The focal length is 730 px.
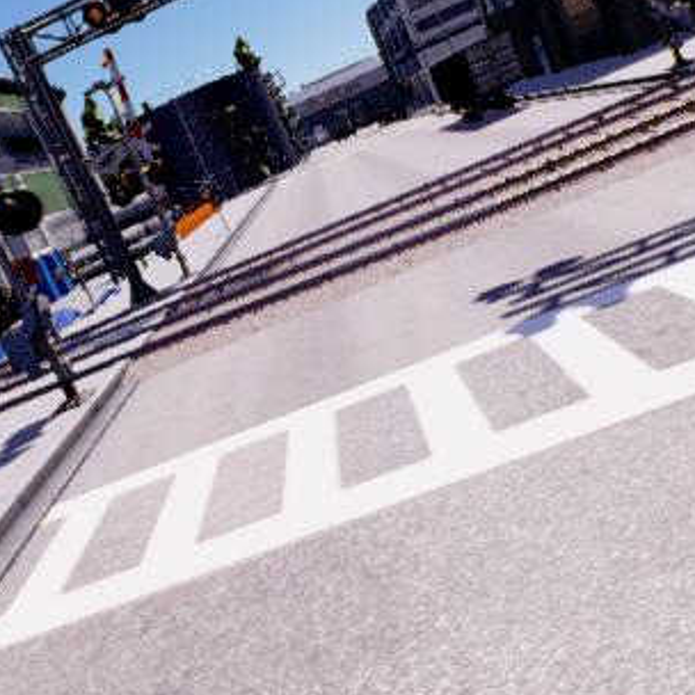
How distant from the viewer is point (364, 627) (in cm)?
474

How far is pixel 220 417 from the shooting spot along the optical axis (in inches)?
380

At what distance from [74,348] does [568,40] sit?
34.3 metres

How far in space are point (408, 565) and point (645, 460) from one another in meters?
1.75

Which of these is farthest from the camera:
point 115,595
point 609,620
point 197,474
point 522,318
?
point 522,318

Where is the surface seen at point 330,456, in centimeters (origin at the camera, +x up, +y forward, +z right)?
(-102, 724, -21)

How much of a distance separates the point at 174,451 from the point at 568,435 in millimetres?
5022

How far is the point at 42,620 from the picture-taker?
6377mm

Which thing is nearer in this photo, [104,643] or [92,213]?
[104,643]

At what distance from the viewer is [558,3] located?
40503 mm

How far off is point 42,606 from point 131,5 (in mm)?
17361

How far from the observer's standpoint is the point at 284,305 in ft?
45.7

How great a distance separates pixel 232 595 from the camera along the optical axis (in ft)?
18.5

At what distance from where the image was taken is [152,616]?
19.0ft

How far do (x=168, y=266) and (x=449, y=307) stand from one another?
72.9 feet

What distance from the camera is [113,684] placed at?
5150 mm

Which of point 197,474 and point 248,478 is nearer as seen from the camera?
point 248,478

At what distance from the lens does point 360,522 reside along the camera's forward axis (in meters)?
5.91

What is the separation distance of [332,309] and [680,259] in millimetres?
5763

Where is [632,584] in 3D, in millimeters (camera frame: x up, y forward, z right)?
(-1249, 4280, 1498)

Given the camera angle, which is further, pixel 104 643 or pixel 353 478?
pixel 353 478

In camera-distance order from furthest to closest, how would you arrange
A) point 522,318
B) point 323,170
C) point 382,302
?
1. point 323,170
2. point 382,302
3. point 522,318

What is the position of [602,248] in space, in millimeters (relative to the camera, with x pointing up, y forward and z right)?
(1354, 9950, 3274)
